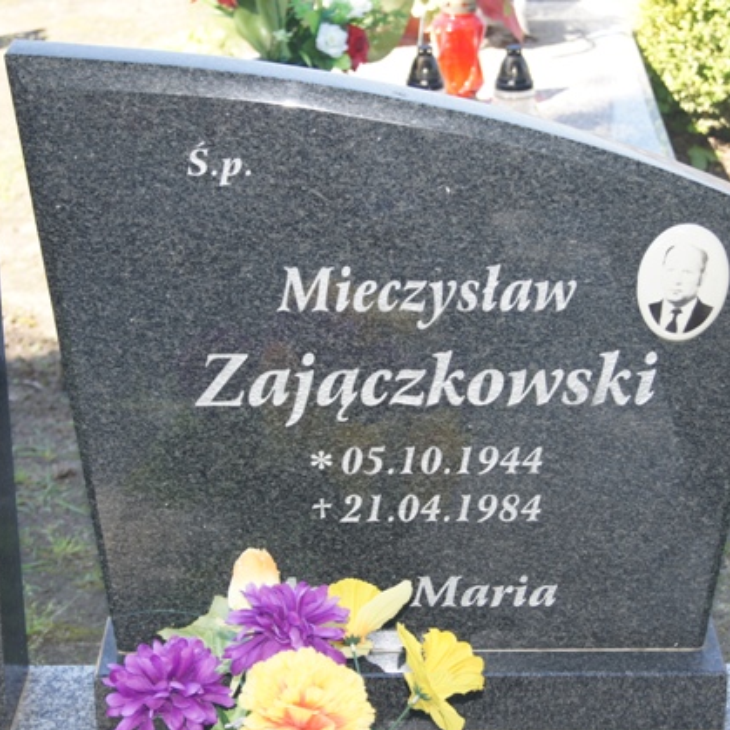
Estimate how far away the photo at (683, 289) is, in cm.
207.0
